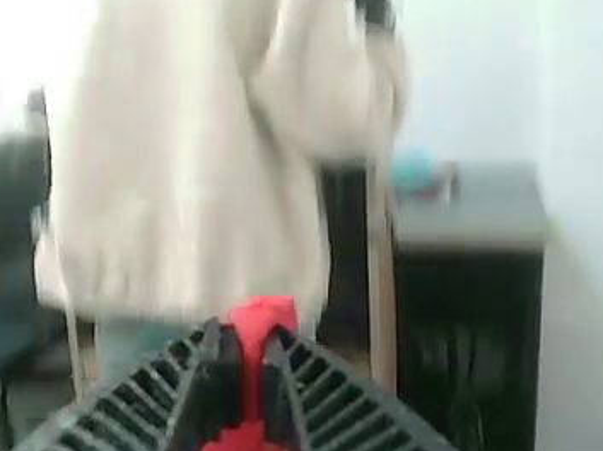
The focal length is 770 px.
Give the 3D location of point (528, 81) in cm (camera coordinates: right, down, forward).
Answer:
(45.6, -29.0, 156.0)

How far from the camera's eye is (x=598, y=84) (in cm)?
149.4

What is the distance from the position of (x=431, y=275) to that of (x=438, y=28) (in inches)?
19.93

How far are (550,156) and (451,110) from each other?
0.221 metres

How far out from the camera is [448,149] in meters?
1.651

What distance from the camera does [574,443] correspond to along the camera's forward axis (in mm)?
1691

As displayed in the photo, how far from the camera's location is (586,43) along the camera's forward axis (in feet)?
4.877

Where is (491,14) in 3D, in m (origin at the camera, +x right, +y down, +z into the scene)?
(0.379, -0.422, 1.549)

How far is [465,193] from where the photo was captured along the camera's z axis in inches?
60.98

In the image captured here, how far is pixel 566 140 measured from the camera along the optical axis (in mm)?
1541

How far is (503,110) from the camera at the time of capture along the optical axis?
62.74 inches

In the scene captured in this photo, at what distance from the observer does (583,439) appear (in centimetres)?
168.4

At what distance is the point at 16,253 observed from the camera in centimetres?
215.9

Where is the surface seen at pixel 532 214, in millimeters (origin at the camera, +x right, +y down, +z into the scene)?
(420, -20, 1421)
